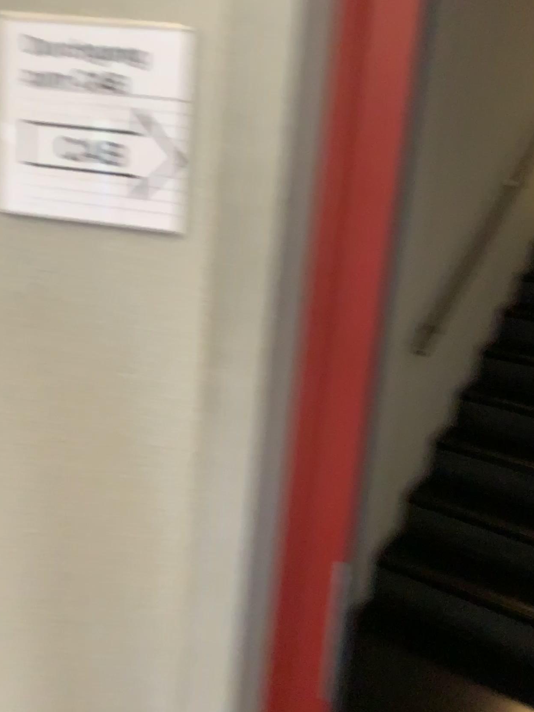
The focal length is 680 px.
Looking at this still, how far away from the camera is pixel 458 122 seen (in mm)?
2377

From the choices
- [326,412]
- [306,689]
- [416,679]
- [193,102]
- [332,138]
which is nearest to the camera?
[193,102]

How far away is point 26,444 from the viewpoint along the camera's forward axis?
859mm

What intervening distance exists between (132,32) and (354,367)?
45 cm

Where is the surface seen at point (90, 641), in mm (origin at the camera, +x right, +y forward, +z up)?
(-233, 914, -377)

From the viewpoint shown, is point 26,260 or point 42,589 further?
point 42,589

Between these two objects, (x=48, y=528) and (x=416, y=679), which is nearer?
(x=48, y=528)

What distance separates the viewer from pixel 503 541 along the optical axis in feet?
8.82

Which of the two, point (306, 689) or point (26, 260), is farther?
point (306, 689)

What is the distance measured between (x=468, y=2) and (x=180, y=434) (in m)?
2.01

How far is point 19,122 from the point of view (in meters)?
0.75

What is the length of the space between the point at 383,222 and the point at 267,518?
1.23ft

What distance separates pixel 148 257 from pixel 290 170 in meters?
0.19

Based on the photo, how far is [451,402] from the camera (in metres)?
3.12

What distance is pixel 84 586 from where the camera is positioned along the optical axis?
90 cm

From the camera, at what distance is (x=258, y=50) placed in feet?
2.24

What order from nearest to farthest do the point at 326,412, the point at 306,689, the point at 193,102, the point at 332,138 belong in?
the point at 193,102 → the point at 332,138 → the point at 326,412 → the point at 306,689

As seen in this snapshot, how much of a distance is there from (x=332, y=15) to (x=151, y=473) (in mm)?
557

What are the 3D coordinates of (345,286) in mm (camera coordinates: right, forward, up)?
(94, 821, 84)

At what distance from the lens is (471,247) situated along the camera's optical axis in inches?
109

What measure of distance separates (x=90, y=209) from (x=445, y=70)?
5.89ft

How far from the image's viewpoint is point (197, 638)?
857mm

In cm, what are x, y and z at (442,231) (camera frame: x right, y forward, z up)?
(63, 245, 45)
